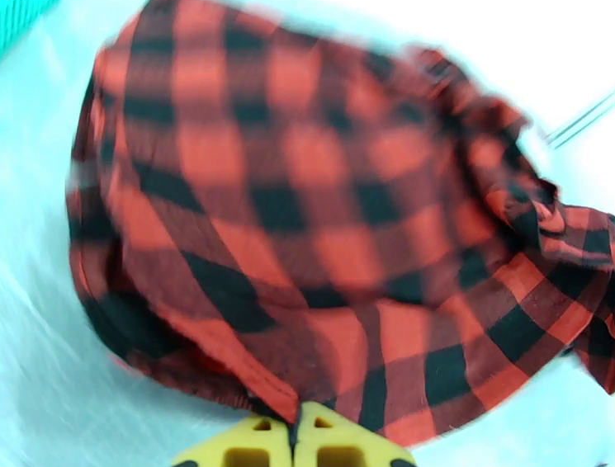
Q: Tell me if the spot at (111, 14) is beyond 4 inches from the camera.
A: yes
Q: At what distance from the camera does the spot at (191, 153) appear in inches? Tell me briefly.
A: Somewhere near 8.3 inches.
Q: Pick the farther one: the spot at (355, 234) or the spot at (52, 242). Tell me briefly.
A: The spot at (355, 234) is farther.
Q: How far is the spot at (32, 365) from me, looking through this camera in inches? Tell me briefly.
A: Somewhere near 5.1 inches.
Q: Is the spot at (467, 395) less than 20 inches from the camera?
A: yes
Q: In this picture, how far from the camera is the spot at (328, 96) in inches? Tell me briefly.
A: It's 11.2 inches away.
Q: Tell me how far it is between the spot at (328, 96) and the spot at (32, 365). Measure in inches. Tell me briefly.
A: Estimated: 11.7 inches.
